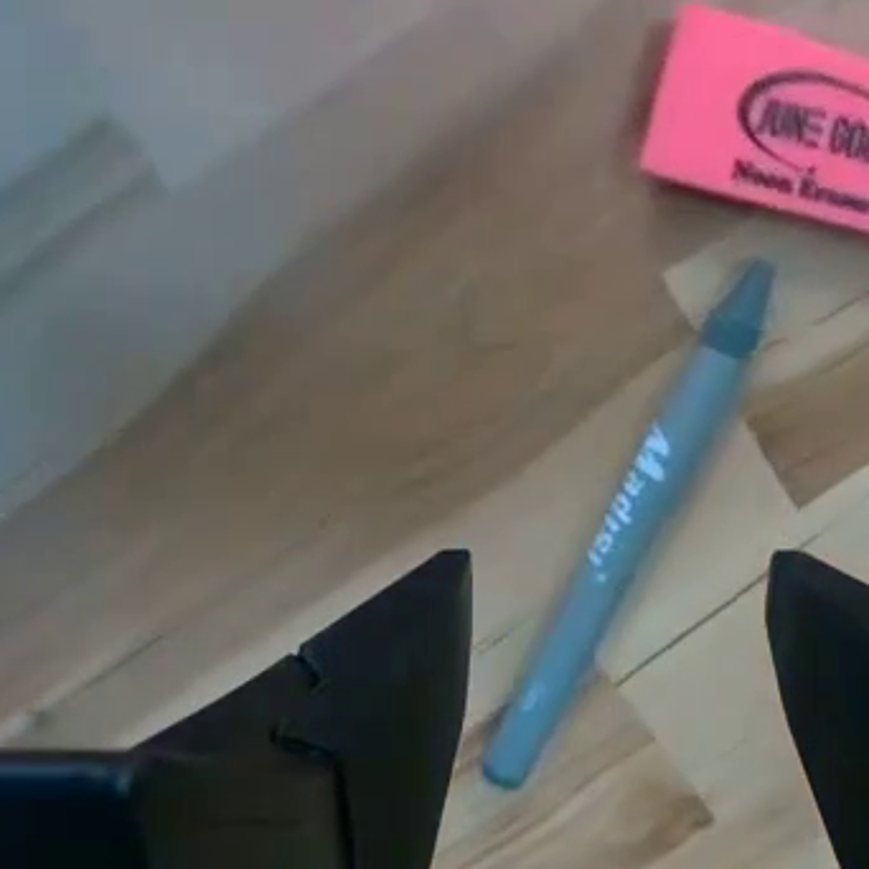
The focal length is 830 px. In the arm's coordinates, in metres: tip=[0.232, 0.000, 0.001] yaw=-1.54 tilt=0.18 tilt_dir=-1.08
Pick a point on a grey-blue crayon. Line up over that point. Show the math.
Grey-blue crayon: at (628, 557)
Where the gripper would land: (611, 551)
Offset right in the picture: about 0.003 m
Offset up in the picture: about -0.001 m
Picture right, in the arm's axes = (cos(yaw), sin(yaw)) = (cos(-1.54), sin(-1.54)) = (0.031, -1.000)
Picture up, in the arm's axes = (-sin(yaw), cos(yaw)) = (1.000, 0.031)
Move = offset right * picture right + offset up * picture up = 0.003 * (0.031, -1.000) + (-0.001) * (1.000, 0.031) = (-0.001, -0.003) m
Target = tip + move = (0.232, 0.000) + (-0.001, -0.003) = (0.231, -0.003) m
Distance to move = sqrt((-0.001)^2 + (-0.003)^2) = 0.003 m
Already lined up (within 0.02 m)? 0.003 < 0.02, so yes
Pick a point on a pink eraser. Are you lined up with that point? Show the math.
Pink eraser: at (816, 161)
Where the gripper would land: (611, 551)
Offset right in the picture: about 0.027 m
Offset up in the picture: about 0.055 m
Picture right, in the arm's axes = (cos(yaw), sin(yaw)) = (cos(-1.54), sin(-1.54)) = (0.031, -1.000)
Picture up, in the arm's axes = (-sin(yaw), cos(yaw)) = (1.000, 0.031)
Move = offset right * picture right + offset up * picture up = 0.027 * (0.031, -1.000) + 0.055 * (1.000, 0.031) = (0.056, -0.025) m
Target = tip + move = (0.232, 0.000) + (0.056, -0.025) = (0.288, -0.025) m
Distance to move = sqrt(0.056^2 + (-0.025)^2) = 0.061 m
Lined up (within 0.02 m)? 0.061 >= 0.02, so no
